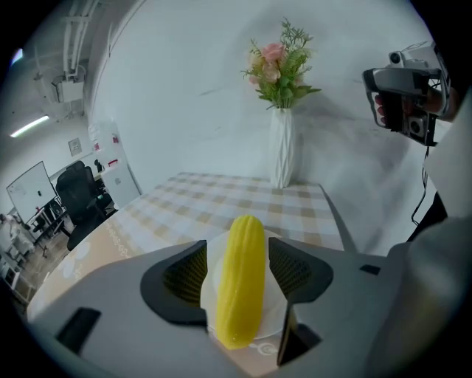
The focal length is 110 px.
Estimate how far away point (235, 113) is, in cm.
31.3
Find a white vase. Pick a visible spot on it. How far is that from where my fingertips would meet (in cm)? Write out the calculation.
Where the fingertips would meet: at (243, 239), depth ~ 11.0 cm
White vase: at (282, 155), depth ~ 26.1 cm
Forward = object depth - fingertip depth = 26.1 - 11.0 = 15.1 cm
Right of the fingertips ~ 10.7 cm
Down from the fingertips ~ -13.4 cm
Distance = sqrt(forward**2 + right**2 + down**2) = sqrt(15.1**2 + 10.7**2 + (-13.4)**2) = 22.8 cm
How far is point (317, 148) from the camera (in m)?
0.269
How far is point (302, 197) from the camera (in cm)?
26.5
